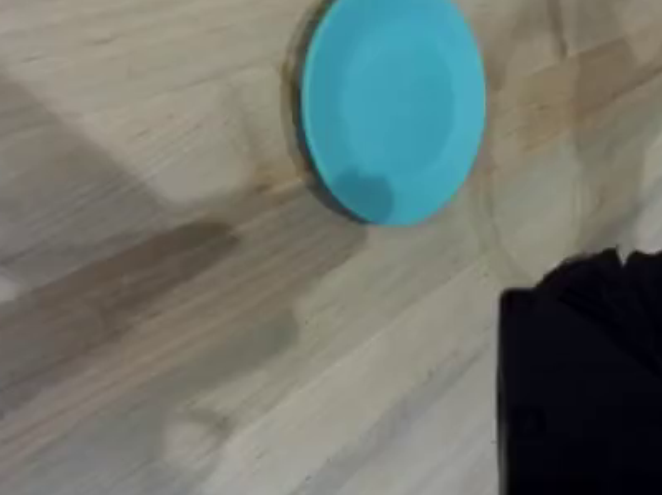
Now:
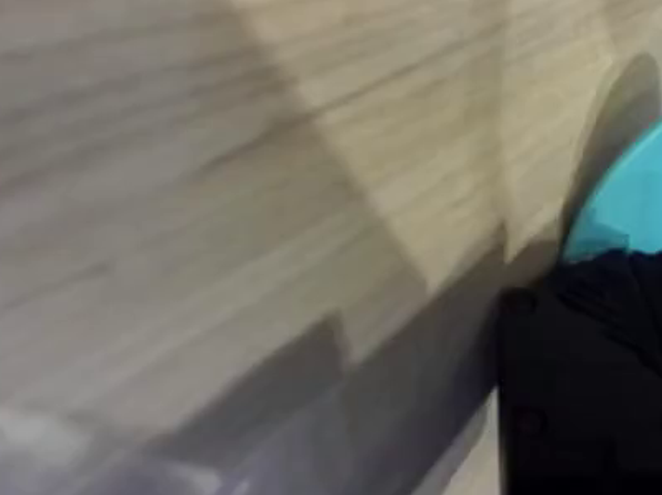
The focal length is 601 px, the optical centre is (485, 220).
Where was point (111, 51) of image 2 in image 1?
out of view
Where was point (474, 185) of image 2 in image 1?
[119, 33]
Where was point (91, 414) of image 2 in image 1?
out of view
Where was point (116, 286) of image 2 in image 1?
out of view
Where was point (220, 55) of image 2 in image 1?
out of view
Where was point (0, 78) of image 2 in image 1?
out of view
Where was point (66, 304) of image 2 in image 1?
out of view
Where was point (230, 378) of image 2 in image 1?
out of view
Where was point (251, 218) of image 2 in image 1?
out of view
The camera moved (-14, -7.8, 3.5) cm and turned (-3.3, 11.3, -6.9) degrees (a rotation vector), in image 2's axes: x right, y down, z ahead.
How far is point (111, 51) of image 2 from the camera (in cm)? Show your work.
In image 1: out of view, so can't triangulate
Depth by eye ≈ 5.6 cm
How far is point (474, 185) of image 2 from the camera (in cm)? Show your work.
In image 1: (119, 33)
Lens distortion: small
Without the rotation = (119, 33) rotated by (3.3, -11.3, 6.9) degrees = (-46, -98)
Disparity in x = -46 - 474 = -520 px
Pixels from centre = -46 - 485 = -531 px
Depth = (focal length · move right - pixels from centre · move ahead) / disparity = (601 · (-14) - (-531) · 3.5) / (-520) = (-8414 - (-1858.5)) / (-520) = -6555.5 / (-520) = 12.6 cm
